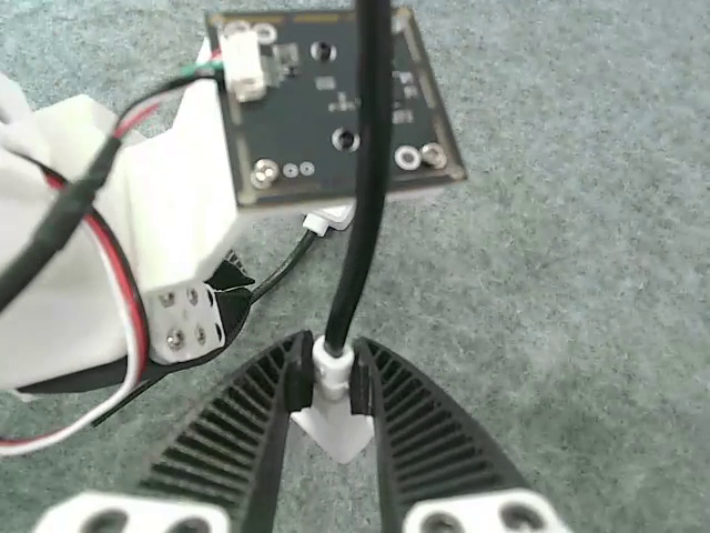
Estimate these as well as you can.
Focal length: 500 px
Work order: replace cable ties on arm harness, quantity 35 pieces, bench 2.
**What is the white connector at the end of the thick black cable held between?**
Two black ribbed gripper fingers

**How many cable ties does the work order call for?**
35 pieces

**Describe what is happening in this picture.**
Black ribbed gripper fingers are holding a white connector on the end of a black cable, above a grey carpet-like surface. To the left is a white robot part with screws and several wires, and a dark circuit board is at the top. Another white connector on a black cable is partly hidden behind the board.

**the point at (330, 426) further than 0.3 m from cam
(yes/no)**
No.

